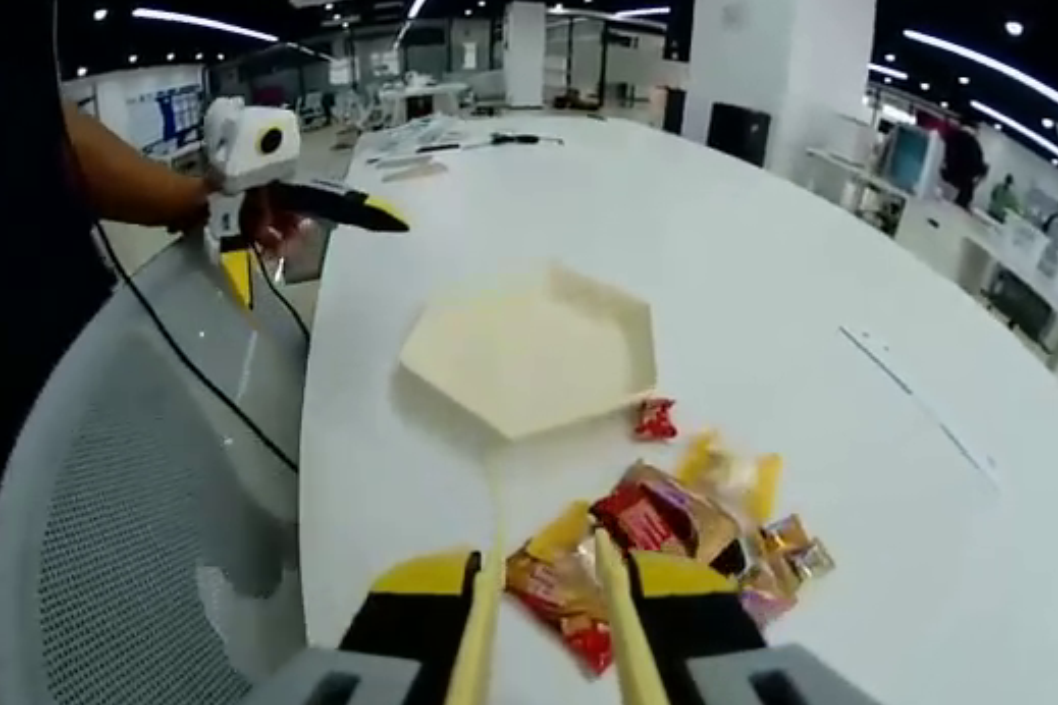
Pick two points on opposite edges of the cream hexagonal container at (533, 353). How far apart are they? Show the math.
Actual size ≈ 20.0 cm
Edge pixels: (427, 382), (650, 318)
Size in pixels = √((650 − 427)² + (382 − 318)²) = 232 px
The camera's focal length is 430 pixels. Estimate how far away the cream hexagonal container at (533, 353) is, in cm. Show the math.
Depth = focal length × actual size ÷ size in pixels = 430 × 20.0 ÷ 232 = 37.1 cm
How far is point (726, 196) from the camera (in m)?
0.816
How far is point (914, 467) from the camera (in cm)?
27.4
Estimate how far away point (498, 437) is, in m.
0.302
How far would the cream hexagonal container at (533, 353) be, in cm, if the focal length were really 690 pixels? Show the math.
Depth = focal length × actual size ÷ size in pixels = 690 × 20.0 ÷ 232 = 59.5 cm
